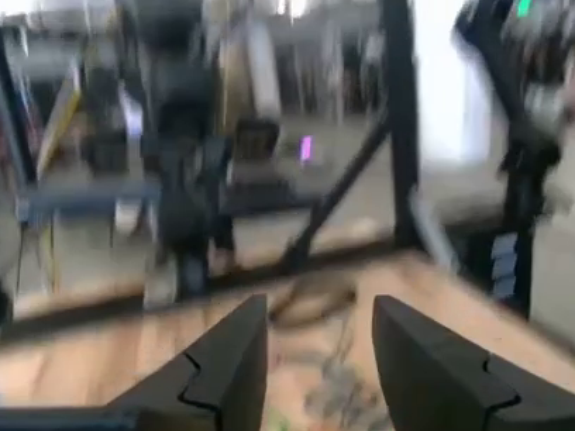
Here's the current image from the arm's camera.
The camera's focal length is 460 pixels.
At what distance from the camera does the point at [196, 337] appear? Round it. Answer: 0.55 metres
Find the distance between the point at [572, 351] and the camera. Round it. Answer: 0.44 metres
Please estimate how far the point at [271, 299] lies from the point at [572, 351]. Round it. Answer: 0.35 metres
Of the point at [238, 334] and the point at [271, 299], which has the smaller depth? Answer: the point at [238, 334]
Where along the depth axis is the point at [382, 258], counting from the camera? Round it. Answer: 0.69 metres
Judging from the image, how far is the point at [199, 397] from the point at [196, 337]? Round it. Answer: 0.52 metres
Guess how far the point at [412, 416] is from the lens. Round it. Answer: 0.08 metres
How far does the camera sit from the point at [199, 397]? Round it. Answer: 0.06 metres
